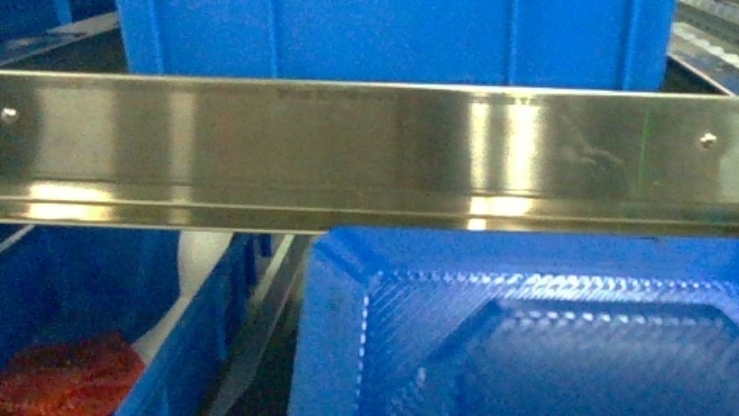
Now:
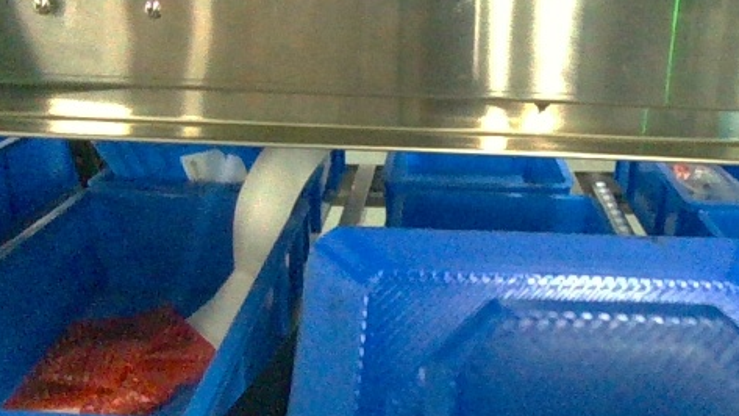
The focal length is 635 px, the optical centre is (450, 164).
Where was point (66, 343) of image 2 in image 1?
[12, 371]
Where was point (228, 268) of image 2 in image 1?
[174, 295]
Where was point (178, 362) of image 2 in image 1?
[115, 388]
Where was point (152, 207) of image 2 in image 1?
[100, 237]
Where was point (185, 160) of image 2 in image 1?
hidden
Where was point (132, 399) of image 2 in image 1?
out of view
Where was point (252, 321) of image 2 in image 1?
[175, 351]
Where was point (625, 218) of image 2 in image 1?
hidden
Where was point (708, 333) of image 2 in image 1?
on the gripper
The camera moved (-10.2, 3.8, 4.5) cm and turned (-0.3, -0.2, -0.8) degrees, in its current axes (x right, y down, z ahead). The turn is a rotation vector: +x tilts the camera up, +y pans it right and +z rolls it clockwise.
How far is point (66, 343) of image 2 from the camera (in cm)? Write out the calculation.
Same point in image 1: (12, 371)
Lens distortion: small
Without the rotation = (12, 371) rotated by (0.3, 0.2, 0.8) degrees = (13, 361)
Parallax in x = 13 - 66 = -53 px
Pixels from centre = 13 - 450 = -437 px
Depth = (focal length * move right - pixels from centre * move ahead) / parallax = (635 * (-10.2) - (-437) * 4.5) / (-53) = (-6477 - (-1966.5)) / (-53) = -4510.5 / (-53) = 85.1 cm
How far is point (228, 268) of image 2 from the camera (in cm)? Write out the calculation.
Same point in image 1: (174, 295)
Lens distortion: small
Without the rotation = (174, 295) rotated by (0.3, 0.2, 0.8) degrees = (175, 288)
Parallax in x = 175 - 228 = -53 px
Pixels from centre = 175 - 450 = -275 px
Depth = (focal length * move right - pixels from centre * move ahead) / parallax = (635 * (-10.2) - (-275) * 4.5) / (-53) = (-6477 - (-1237.5)) / (-53) = -5239.5 / (-53) = 98.9 cm
